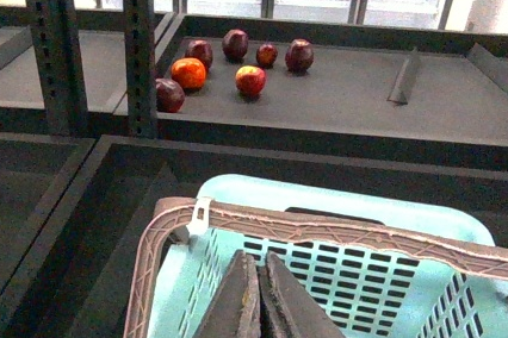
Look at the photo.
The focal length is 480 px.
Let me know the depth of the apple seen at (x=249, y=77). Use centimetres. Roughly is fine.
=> 116
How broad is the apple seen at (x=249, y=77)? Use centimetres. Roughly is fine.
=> 7
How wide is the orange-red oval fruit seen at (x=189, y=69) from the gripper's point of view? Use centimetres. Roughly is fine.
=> 9
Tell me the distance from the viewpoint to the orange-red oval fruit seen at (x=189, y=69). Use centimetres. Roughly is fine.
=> 117
